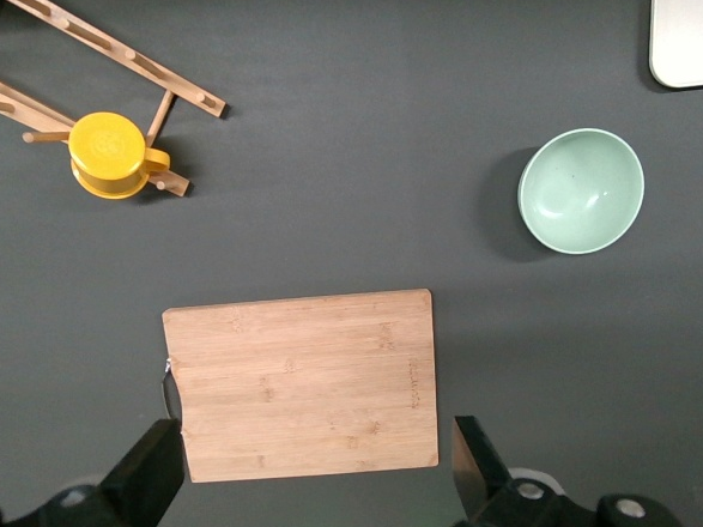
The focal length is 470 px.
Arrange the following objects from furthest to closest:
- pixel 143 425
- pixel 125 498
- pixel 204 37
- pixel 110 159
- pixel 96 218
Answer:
pixel 143 425 > pixel 96 218 > pixel 204 37 > pixel 110 159 > pixel 125 498

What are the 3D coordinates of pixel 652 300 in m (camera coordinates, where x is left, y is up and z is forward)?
(-0.376, -0.046, 0.578)

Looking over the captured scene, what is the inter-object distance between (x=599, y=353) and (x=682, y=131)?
0.930 ft

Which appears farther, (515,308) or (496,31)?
(515,308)

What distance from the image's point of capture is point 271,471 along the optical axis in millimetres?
608

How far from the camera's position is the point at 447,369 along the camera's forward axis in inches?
23.35

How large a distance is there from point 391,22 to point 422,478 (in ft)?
1.875

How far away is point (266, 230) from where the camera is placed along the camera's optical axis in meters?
0.563

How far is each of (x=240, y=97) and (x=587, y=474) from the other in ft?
2.165

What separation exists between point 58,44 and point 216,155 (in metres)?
0.213

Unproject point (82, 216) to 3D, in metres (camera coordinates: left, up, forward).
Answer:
(0.328, 0.057, 0.559)

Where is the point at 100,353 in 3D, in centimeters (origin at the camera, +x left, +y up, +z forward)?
(32.4, -11.7, 58.9)

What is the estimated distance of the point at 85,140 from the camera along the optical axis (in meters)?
0.436

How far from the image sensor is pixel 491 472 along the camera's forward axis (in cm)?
11.5

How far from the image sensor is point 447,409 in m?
0.603

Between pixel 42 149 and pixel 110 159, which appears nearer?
pixel 110 159

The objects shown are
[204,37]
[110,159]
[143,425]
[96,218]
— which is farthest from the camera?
[143,425]

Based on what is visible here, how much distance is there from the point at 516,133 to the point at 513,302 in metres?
0.203

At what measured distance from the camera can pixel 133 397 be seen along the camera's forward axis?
600 millimetres

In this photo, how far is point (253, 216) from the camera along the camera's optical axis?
56.0 cm

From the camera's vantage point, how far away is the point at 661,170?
55.2 centimetres

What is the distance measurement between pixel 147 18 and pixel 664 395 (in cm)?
78.3

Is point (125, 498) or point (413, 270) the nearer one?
point (125, 498)
